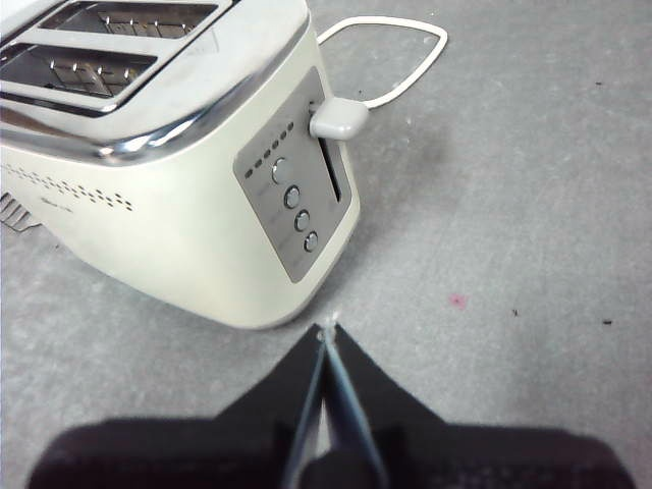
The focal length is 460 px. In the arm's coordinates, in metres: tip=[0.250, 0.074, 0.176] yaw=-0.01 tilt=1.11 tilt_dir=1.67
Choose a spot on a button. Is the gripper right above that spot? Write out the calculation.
Button: pixel (292, 194)
Where the gripper would land: (396, 486)
Error right in the picture ≈ -0.035 m
Error up in the picture ≈ 0.127 m
Picture right, in the arm's axes = (cos(yaw), sin(yaw)) = (cos(-0.01), sin(-0.01)) = (1.000, -0.010)
Picture up, in the arm's axes = (-sin(yaw), cos(yaw)) = (0.010, 1.000)
Move = error right × picture right + error up × picture up = -0.035 × (1.000, -0.010) + 0.127 × (0.010, 1.000) = (-0.034, 0.127) m
New position = tip + move = (0.250, 0.074) + (-0.034, 0.127) = (0.216, 0.201) m
Length of the move = √((-0.034)² + 0.127²) = 0.131 m
Lined up (within 0.02 m)? 0.131 ≥ 0.02, so no
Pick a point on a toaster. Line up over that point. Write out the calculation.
Toaster: pixel (175, 131)
Where the gripper would land: (396, 486)
Error right in the picture ≈ -0.067 m
Error up in the picture ≈ 0.099 m
Picture right, in the arm's axes = (cos(yaw), sin(yaw)) = (cos(-0.01), sin(-0.01)) = (1.000, -0.010)
Picture up, in the arm's axes = (-sin(yaw), cos(yaw)) = (0.010, 1.000)
Move = error right × picture right + error up × picture up = -0.067 × (1.000, -0.010) + 0.099 × (0.010, 1.000) = (-0.066, 0.100) m
New position = tip + move = (0.250, 0.074) + (-0.066, 0.100) = (0.184, 0.174) m
Length of the move = √((-0.066)² + 0.100²) = 0.120 m
Lined up already (within 0.02 m)? 0.120 ≥ 0.02, so no
